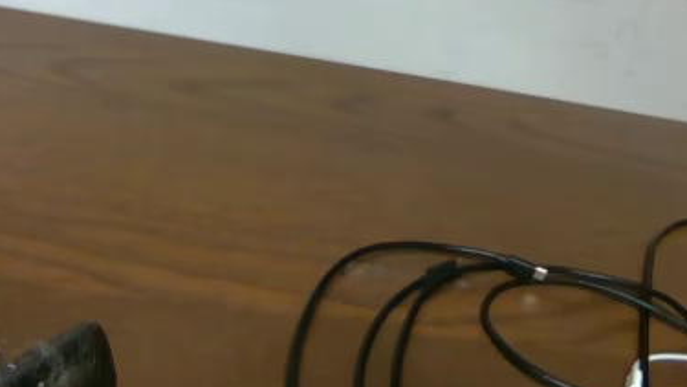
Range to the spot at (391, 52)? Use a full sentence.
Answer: The camera is separated from the spot at (391, 52) by 60.3 cm.
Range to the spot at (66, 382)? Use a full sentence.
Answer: The camera is separated from the spot at (66, 382) by 9.4 cm.
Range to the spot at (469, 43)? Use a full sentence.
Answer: The camera is separated from the spot at (469, 43) by 59.2 cm.
